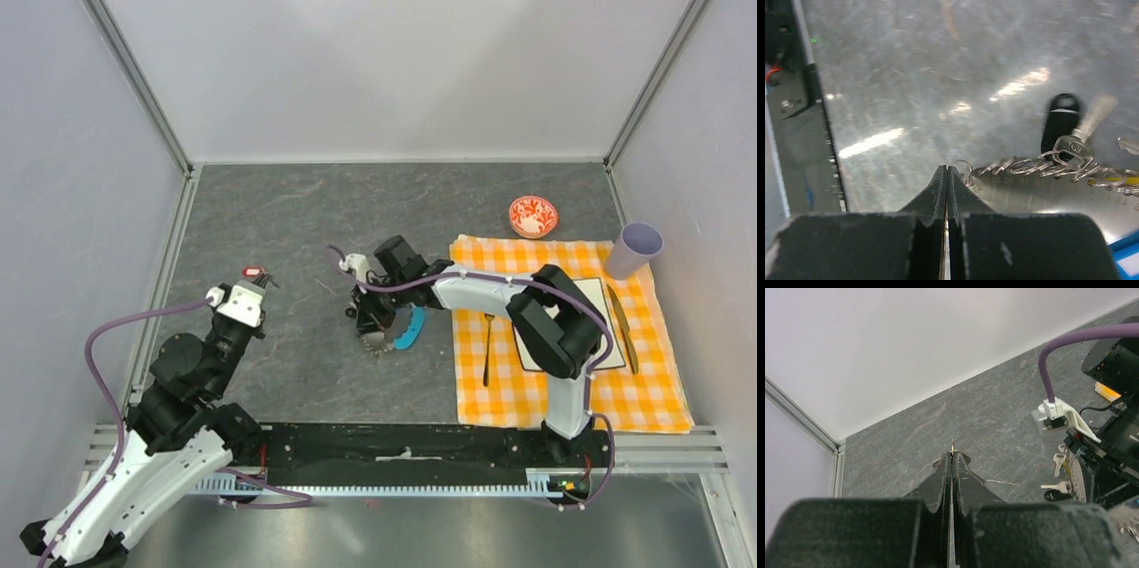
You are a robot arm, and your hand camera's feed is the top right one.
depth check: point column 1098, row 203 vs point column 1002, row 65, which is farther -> Point column 1002, row 65.
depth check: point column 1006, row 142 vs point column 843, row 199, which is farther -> Point column 843, row 199.
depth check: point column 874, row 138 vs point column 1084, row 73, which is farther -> Point column 874, row 138.
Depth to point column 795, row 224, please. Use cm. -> About 3.4 cm.
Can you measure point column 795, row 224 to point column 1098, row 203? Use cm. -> About 16.9 cm.
